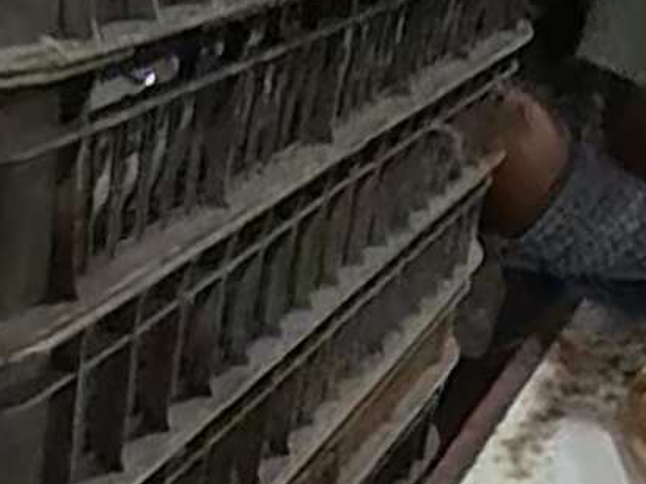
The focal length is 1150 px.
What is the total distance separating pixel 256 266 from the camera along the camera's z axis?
482 millimetres

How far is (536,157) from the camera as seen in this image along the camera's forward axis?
1.134 metres

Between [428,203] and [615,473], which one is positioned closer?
[428,203]

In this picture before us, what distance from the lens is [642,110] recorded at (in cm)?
120.0

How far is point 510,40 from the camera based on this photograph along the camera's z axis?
74.6 cm

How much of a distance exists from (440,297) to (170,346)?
14.96 inches

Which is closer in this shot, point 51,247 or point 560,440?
point 51,247

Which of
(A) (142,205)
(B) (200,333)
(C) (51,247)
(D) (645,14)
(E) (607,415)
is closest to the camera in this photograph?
(C) (51,247)

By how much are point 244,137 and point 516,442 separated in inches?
20.86

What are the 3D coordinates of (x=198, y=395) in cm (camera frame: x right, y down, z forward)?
(-5.2, 6.4, 47.9)

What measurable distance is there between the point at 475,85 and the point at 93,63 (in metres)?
0.418

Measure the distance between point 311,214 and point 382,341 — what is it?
0.652 feet

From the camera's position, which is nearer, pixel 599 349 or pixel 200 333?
pixel 200 333

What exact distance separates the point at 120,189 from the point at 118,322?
0.044 meters

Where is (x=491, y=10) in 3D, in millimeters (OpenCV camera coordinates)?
(102, -141, 706)

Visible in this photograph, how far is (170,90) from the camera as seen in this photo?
0.371m

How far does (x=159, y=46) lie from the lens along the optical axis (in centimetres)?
34.3

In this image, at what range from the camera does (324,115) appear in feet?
1.644

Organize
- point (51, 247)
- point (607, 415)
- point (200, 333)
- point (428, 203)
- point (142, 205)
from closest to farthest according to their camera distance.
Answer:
point (51, 247)
point (142, 205)
point (200, 333)
point (428, 203)
point (607, 415)

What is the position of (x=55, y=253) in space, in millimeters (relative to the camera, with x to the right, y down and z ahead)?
(-80, 4, 340)

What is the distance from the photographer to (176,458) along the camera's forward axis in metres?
0.455

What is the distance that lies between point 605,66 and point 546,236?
0.185 meters

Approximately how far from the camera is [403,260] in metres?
0.668
